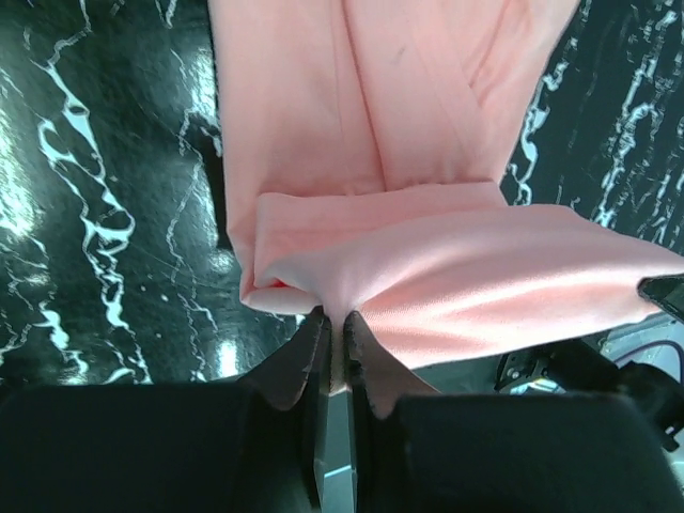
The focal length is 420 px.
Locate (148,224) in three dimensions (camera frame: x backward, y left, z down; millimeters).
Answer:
(-247, 116, -21)

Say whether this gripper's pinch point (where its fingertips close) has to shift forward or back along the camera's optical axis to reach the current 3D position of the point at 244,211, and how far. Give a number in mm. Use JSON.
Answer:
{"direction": "forward", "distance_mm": 111}

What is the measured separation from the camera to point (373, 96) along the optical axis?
0.26 m

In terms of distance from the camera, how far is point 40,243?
0.23m

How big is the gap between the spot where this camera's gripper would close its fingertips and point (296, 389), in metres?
0.07

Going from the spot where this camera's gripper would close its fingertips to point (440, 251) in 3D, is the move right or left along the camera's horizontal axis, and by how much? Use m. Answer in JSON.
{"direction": "right", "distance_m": 0.039}

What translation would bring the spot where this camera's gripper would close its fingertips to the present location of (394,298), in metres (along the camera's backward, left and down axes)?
(0.002, -0.020, -0.006)

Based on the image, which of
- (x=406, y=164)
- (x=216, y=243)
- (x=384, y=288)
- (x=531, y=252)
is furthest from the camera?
(x=406, y=164)

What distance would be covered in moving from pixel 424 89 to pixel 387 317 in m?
0.19

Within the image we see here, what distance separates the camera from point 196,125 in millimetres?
233

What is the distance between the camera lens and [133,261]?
253 millimetres

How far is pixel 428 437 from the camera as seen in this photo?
0.04m

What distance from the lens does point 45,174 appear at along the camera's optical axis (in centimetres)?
21.2

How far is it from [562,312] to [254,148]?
192mm

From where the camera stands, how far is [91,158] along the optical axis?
0.22 meters

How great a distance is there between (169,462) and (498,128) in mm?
338

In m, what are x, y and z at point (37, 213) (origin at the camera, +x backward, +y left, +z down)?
(-0.219, 0.162, -0.025)

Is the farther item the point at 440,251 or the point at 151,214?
the point at 151,214

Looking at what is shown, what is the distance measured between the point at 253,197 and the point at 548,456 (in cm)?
24.5

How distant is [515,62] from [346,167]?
0.465 feet

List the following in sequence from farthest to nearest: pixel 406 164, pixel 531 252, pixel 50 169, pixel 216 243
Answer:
pixel 406 164 → pixel 216 243 → pixel 50 169 → pixel 531 252

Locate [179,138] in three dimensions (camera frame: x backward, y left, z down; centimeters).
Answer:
(-23.2, 9.2, -6.8)

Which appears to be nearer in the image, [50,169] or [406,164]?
[50,169]

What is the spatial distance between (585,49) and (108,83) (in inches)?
13.65

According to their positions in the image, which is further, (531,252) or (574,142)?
(574,142)

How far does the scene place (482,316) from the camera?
179 mm

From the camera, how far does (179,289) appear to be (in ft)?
0.90
